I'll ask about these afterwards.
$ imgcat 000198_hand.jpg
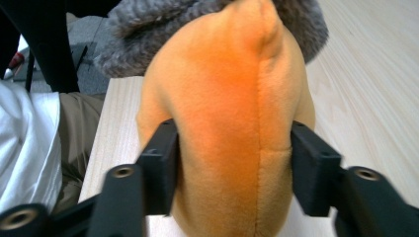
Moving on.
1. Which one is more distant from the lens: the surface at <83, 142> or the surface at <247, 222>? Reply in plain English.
Ranking the surface at <83, 142> and the surface at <247, 222> by depth, the farther comes out as the surface at <83, 142>.
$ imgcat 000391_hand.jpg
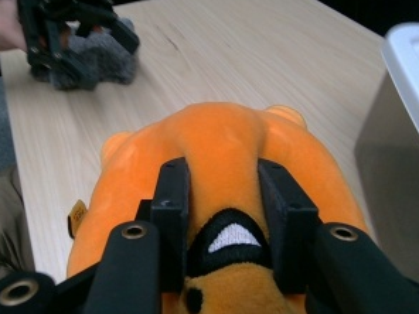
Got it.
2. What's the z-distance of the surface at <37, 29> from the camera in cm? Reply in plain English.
The camera sees the surface at <37, 29> at a depth of 31.5 cm.
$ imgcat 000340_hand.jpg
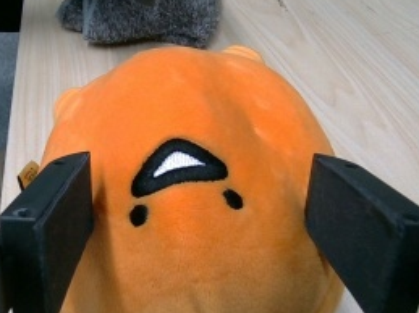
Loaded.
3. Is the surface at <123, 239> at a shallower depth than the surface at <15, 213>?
no
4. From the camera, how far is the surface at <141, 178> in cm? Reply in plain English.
From the viewpoint of this photo, the surface at <141, 178> is 8.9 cm away.
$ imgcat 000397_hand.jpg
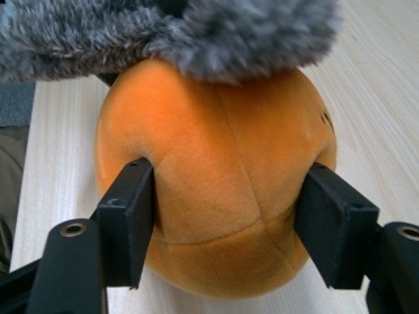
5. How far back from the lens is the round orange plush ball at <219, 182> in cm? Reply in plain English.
The estimated depth of the round orange plush ball at <219, 182> from the camera is 7.9 cm.
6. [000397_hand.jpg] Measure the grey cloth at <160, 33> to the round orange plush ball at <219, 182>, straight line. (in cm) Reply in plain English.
In the real scene, the grey cloth at <160, 33> and the round orange plush ball at <219, 182> are separated by 5.4 cm, point to point.
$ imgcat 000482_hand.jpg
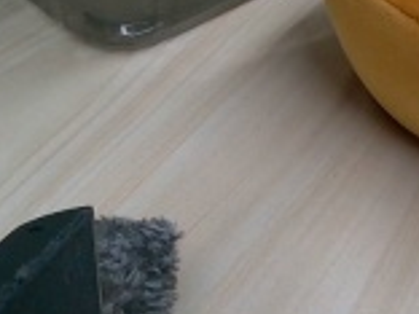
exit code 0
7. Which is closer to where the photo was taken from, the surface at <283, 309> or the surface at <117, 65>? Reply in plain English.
Of the two, the surface at <283, 309> and the surface at <117, 65>, the one nearest the camera is the surface at <283, 309>.
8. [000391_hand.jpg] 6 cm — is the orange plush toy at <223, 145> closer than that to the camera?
no
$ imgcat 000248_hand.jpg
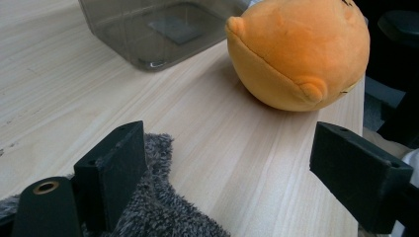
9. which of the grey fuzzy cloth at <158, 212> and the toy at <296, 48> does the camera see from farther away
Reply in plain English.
Given the grey fuzzy cloth at <158, 212> and the toy at <296, 48>, the farther one from the lens is the toy.
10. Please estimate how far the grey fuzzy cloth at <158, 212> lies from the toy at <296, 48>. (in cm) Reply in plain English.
The 3D distance between the grey fuzzy cloth at <158, 212> and the toy at <296, 48> comes to 15.5 cm.
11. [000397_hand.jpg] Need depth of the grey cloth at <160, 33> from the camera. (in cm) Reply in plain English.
The estimated depth of the grey cloth at <160, 33> from the camera is 9.4 cm.
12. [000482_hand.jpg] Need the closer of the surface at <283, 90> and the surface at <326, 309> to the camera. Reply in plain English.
Weighing the surface at <283, 90> against the surface at <326, 309> for camera distance, the nearer is the surface at <326, 309>.
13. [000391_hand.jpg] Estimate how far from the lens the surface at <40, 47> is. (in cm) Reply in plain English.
The surface at <40, 47> appears at a camera distance of 31.1 cm.
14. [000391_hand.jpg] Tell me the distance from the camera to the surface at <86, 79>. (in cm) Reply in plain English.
The distance from the camera to the surface at <86, 79> is 32.5 cm.
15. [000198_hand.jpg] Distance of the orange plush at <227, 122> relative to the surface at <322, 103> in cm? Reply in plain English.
distance from the surface at <322, 103> to the orange plush at <227, 122> is roughly 19.8 cm
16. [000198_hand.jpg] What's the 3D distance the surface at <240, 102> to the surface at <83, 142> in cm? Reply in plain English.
The real-world distance between the surface at <240, 102> and the surface at <83, 142> is approximately 28.7 cm.
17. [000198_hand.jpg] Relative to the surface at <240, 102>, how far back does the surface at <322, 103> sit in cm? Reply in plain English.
From the camera, the surface at <322, 103> is more distant than the surface at <240, 102> by 15.8 cm.
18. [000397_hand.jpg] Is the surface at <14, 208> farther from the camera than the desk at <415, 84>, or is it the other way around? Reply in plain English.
Of the surface at <14, 208> and the desk at <415, 84>, the one with the larger depth is the desk at <415, 84>.
